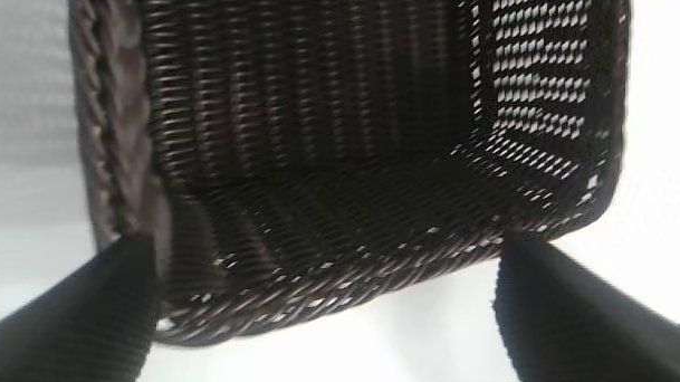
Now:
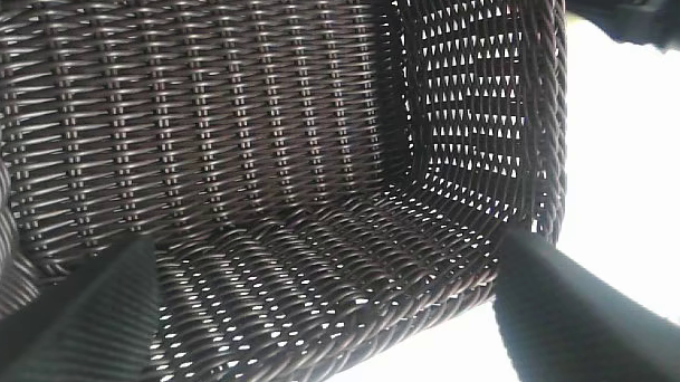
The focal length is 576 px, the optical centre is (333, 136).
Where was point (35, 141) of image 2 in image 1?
[168, 78]
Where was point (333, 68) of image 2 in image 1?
[411, 33]
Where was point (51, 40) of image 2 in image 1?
out of view
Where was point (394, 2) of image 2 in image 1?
out of view
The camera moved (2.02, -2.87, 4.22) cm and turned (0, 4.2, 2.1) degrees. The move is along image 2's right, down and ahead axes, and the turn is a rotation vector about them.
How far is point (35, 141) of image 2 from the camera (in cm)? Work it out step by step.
In image 1: (168, 78)
Lens distortion: small
Corrected for the turn = (168, 78) rotated by (0, -4.2, -2.1) degrees = (119, 84)
Parallax in x = 119 - 35 = 84 px
Pixels from centre = 119 - 333 = -214 px
Depth = (focal length × move right - pixels from centre × move ahead) / parallax = (576 × 2.02 - (-214) × 4.22) / 84 = (1163.52 - (-903.08)) / 84 = 2066.6 / 84 = 24.6 cm
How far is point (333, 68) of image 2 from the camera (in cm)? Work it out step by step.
In image 1: (411, 33)
Lens distortion: small
Corrected for the turn = (411, 33) rotated by (0, -4.2, -2.1) degrees = (365, 32)
Parallax in y = 32 - 68 = -36 px
Pixels from centre = 32 - 136 = -104 px
Depth = (focal length × move down - pixels from centre × move ahead) / parallax = (576 × (-2.87) - (-104) × 4.22) / (-36) = (-1653.12 - (-438.88)) / (-36) = -1214.24 / (-36) = 33.7 cm
